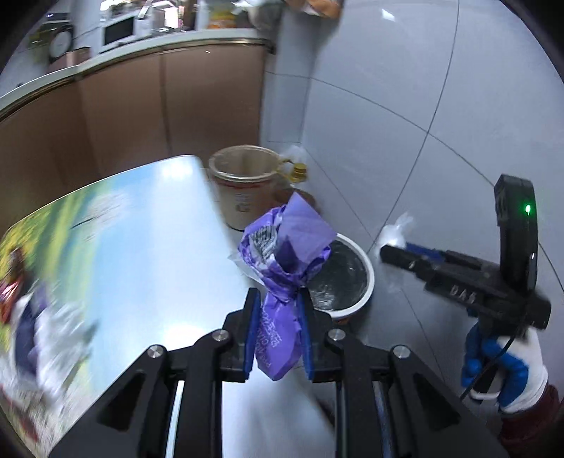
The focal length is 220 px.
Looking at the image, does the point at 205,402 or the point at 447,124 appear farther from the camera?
the point at 447,124

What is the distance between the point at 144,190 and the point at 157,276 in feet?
0.60

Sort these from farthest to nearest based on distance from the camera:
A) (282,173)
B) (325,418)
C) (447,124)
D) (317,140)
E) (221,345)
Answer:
(317,140) > (282,173) > (447,124) > (325,418) > (221,345)

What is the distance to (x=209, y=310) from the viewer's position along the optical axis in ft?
0.64

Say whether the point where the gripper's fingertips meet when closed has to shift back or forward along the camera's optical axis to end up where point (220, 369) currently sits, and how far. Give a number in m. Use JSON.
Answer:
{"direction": "back", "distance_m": 0.066}

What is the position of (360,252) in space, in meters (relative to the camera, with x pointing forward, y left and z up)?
(0.529, -0.210, -0.040)

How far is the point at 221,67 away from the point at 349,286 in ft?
3.22

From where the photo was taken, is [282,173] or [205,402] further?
[282,173]

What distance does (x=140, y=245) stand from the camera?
0.776ft

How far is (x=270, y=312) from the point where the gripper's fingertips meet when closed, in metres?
0.02

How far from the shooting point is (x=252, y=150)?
851 millimetres

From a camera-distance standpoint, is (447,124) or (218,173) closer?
(447,124)

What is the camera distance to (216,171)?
0.69 metres

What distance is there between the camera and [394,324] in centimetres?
44.5

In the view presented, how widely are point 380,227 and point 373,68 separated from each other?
40.0 cm

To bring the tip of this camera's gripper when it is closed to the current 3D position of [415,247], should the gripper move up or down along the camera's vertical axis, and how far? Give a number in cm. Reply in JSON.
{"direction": "up", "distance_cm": 2.3}

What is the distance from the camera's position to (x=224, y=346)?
72mm

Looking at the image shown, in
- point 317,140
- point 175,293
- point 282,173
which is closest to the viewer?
point 175,293

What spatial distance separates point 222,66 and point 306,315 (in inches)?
39.56

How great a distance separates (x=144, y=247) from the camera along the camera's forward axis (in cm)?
23.5

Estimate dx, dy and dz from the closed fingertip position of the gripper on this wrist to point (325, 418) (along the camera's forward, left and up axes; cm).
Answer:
(0.6, -4.1, -12.4)

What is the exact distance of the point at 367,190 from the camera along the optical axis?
0.51 m

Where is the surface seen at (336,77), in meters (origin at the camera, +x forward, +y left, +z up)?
(0.519, -0.177, 0.493)

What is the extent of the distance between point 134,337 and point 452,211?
47.3 centimetres

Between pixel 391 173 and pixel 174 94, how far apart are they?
916mm

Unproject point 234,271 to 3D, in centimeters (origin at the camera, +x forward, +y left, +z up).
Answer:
(23.0, 4.8, -3.7)

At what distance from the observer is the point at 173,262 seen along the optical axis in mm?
227
